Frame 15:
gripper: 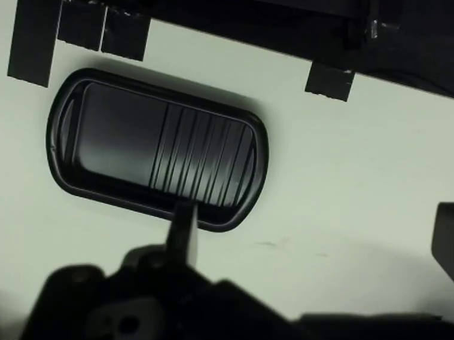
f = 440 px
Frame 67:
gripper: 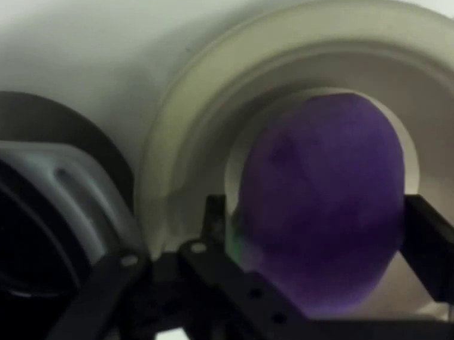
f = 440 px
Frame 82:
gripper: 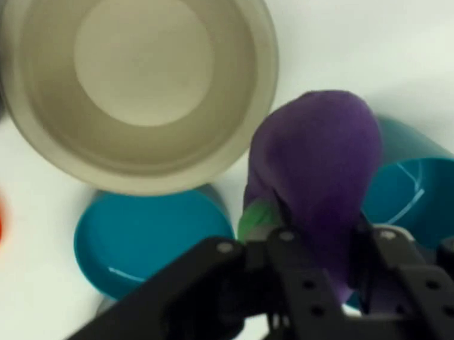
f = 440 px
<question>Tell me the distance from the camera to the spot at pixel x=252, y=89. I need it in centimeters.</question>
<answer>25.9cm</answer>
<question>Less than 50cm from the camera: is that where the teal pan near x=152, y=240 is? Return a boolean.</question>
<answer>true</answer>
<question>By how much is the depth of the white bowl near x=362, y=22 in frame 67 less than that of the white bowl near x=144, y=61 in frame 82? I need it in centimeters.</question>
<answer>13.5cm</answer>
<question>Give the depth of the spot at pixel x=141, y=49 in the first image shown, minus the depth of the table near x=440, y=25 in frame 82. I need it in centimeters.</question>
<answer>22.0cm</answer>
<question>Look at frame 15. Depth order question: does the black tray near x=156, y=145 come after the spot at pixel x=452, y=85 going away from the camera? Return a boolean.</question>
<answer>false</answer>
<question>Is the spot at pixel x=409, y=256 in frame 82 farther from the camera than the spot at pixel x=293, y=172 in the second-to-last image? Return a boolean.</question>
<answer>false</answer>
